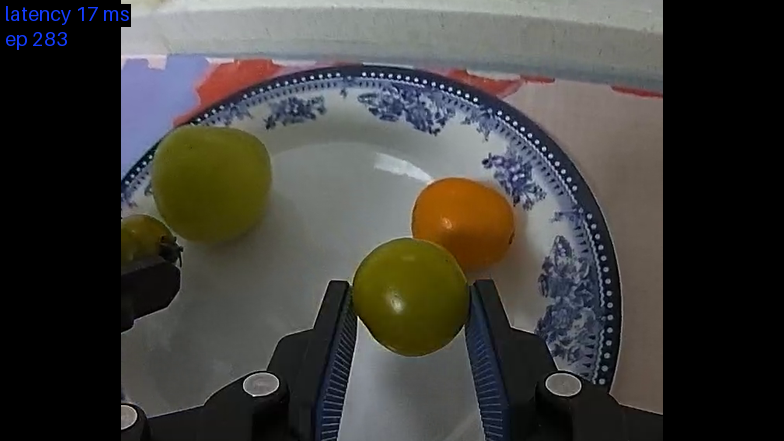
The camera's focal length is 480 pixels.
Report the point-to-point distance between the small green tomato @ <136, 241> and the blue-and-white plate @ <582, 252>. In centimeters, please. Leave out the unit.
15.0
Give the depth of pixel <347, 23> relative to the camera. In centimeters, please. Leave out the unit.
21.6
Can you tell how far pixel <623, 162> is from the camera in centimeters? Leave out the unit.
18.1
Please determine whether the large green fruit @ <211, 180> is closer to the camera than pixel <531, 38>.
yes
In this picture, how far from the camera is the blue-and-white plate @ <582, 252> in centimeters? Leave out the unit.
15.7
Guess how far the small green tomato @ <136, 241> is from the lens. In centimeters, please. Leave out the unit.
14.2
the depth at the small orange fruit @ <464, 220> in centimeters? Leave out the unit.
15.5
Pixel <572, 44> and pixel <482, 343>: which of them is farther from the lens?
pixel <572, 44>
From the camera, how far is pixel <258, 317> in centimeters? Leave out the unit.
17.3
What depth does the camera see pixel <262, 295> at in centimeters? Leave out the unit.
17.7
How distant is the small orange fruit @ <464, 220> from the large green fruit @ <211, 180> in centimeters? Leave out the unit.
8.9
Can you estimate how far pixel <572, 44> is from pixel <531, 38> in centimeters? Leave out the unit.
1.9
